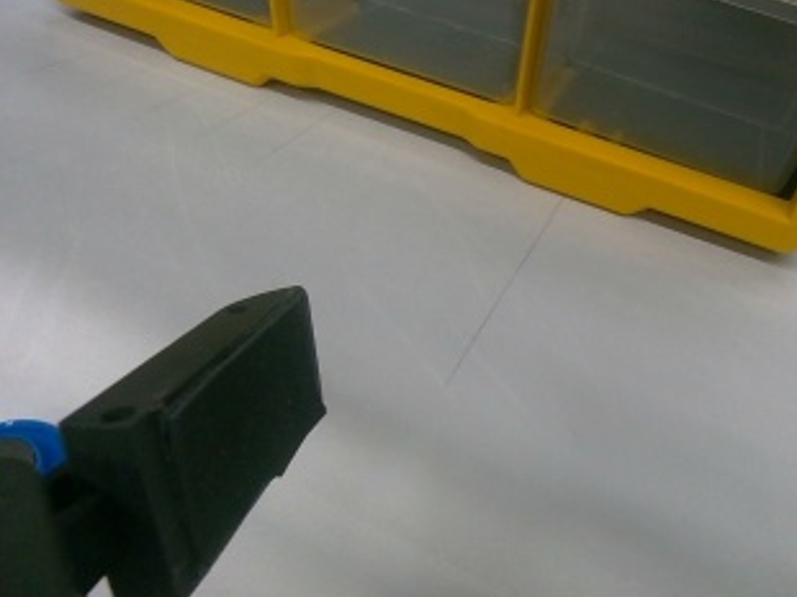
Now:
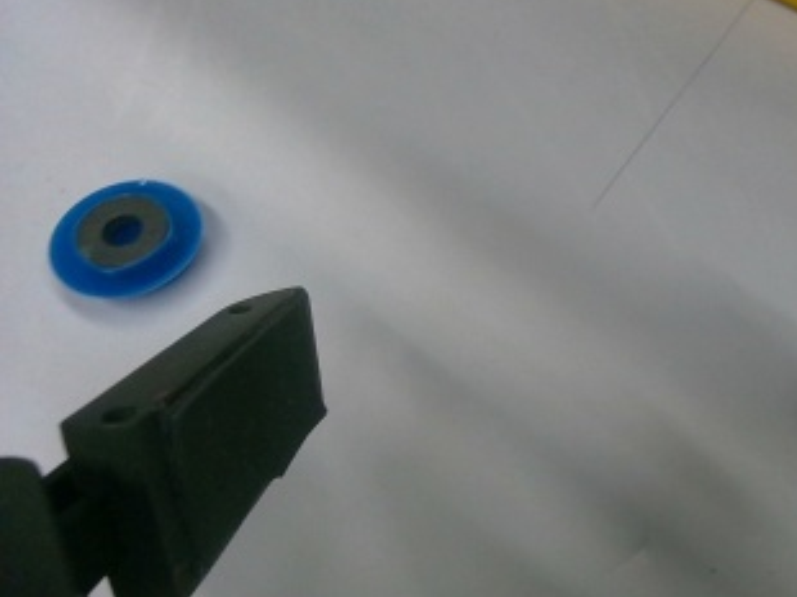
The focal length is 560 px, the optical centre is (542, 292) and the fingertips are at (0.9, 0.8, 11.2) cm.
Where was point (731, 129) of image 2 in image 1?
[556, 302]
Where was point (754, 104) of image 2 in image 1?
[572, 279]
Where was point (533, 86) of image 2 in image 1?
[386, 287]
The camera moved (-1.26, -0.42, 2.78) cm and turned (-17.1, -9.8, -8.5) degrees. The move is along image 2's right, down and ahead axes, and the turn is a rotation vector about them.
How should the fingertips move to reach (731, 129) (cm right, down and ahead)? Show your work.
Same point in image 1: (556, 302)
Lens distortion: small
Corrected for the turn = (556, 302) rotated by (17.1, 9.8, 8.5) degrees = (667, 139)
Shift in x = 667 - 731 = -64 px
Pixels from centre = 667 - 542 = 125 px
Depth = (focal length * move right - pixels from centre * move ahead) / shift = (560 * (-1.26) - 125 * 2.78) / (-64) = (-705.6 - 347.5) / (-64) = -1053.1 / (-64) = 16.5 cm
Right of the camera = (x - centre x) * depth / focal length = (731 - 542) * 16.5 / 560 = 5.6 cm
Down from the camera = (y - centre y) * depth / focal length = (129 - 292) * 16.5 / 560 = -4.8 cm
Offset = (right, down, depth) - fingertips = (5.6, -4.8, 16.5) - (0.9, 0.8, 11.2) = (4.7, -5.6, 5.3) cm
Is that point where the fingertips would close? no
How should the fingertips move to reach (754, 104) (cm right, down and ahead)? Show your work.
Same point in image 1: (572, 279)
Lens distortion: small
Corrected for the turn = (572, 279) rotated by (17.1, 9.8, 8.5) degrees = (689, 116)
Shift in x = 689 - 754 = -65 px
Pixels from centre = 689 - 542 = 147 px
Depth = (focal length * move right - pixels from centre * move ahead) / shift = (560 * (-1.26) - 147 * 2.78) / (-65) = (-705.6 - 408.66) / (-65) = -1114.26 / (-65) = 17.1 cm
Right of the camera = (x - centre x) * depth / focal length = (754 - 542) * 17.1 / 560 = 6.5 cm
Down from the camera = (y - centre y) * depth / focal length = (104 - 292) * 17.1 / 560 = -5.7 cm
Offset = (right, down, depth) - fingertips = (6.5, -5.7, 17.1) - (0.9, 0.8, 11.2) = (5.6, -6.5, 5.9) cm
Is that point where the fingertips would close? no
